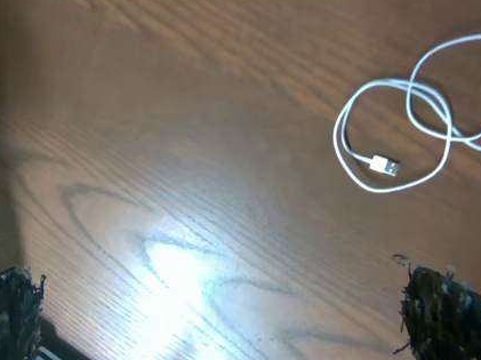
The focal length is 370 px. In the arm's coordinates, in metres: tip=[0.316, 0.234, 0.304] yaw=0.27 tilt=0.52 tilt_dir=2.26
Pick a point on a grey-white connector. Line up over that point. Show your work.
Grey-white connector: pixel (383, 165)
Spot straight below the gripper: (277, 216)
Error right in the picture ≈ 0.103 m
Error up in the picture ≈ 0.054 m
Picture right, in the arm's axes = (cos(yaw), sin(yaw)) = (cos(0.27), sin(0.27)) = (0.964, 0.267)
Picture up, in the arm's axes = (-sin(yaw), cos(yaw)) = (-0.267, 0.964)
Move = error right * picture right + error up * picture up = 0.103 * (0.964, 0.267) + 0.054 * (-0.267, 0.964) = (0.085, 0.080) m
Goal = tip + move = (0.316, 0.234) + (0.085, 0.080) = (0.401, 0.314) m
Length of the move = sqrt(0.085^2 + 0.080^2) = 0.117 m
Lined up before moving (within 0.02 m)? 0.117 >= 0.02, so no
